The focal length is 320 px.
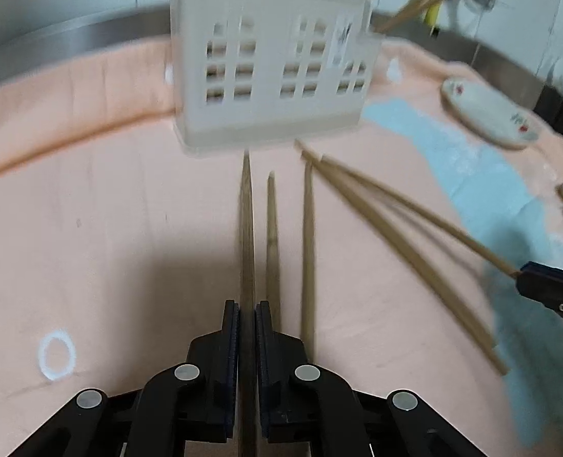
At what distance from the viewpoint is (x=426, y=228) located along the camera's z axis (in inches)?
9.29

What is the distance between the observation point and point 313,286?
18.6 cm

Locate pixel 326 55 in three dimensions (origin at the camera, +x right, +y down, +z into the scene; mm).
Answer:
(41, -144, 235)

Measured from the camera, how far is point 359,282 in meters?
0.192

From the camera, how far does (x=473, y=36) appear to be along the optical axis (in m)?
0.490

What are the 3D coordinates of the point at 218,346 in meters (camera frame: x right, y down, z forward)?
(-0.018, 0.036, 0.090)

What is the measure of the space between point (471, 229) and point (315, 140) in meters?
0.169

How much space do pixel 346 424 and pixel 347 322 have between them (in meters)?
0.115

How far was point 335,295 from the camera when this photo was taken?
0.184m

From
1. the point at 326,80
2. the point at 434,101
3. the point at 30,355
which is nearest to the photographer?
the point at 30,355

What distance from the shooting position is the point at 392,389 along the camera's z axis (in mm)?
148

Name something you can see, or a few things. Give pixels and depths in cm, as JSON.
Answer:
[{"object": "peach towel", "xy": [40, 217], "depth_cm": 18.6}, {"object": "cream holder", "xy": [270, 69], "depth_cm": 22.5}]

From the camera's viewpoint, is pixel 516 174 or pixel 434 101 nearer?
pixel 516 174

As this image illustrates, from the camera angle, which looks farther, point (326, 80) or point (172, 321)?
point (326, 80)

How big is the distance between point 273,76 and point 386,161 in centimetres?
13.6

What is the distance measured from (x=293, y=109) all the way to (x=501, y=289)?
232 mm

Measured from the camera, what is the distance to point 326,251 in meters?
0.206

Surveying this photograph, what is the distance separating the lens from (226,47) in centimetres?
19.8
